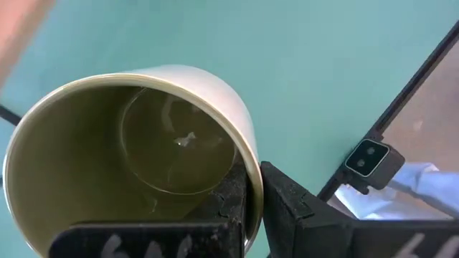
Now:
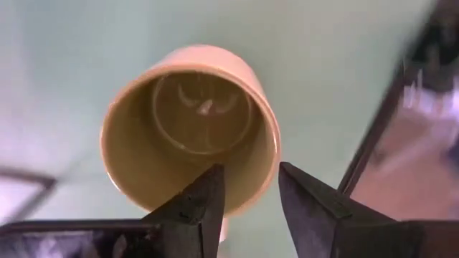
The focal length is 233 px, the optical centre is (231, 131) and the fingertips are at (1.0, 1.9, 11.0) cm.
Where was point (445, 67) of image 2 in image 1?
[365, 177]
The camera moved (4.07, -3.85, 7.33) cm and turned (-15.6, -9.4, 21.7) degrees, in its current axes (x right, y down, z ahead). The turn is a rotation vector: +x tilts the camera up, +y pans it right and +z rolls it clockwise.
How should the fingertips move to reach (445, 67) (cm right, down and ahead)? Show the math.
Same point in image 1: (365, 177)
Lens distortion: small
Without the rotation = (365, 177) rotated by (15.6, 9.4, -21.7) degrees = (420, 48)
Disparity in x = 420 - 445 = -25 px
Pixels from centre = 420 - 231 = 189 px
Depth = (focal length × move right - pixels from centre × move ahead) / disparity = (233 × 4.07 - 189 × 7.33) / (-25) = (948.31 - 1385.37) / (-25) = -437.06 / (-25) = 17.5 cm
Right of the camera ≈ 16.3 cm
Down from the camera ≈ -4.8 cm
From the fingertips = (right, down, depth) - fingertips = (16.3, -4.8, 17.5) - (1.0, 1.9, 11.0) = (15.3, -6.7, 6.5) cm
Between the fingers? no
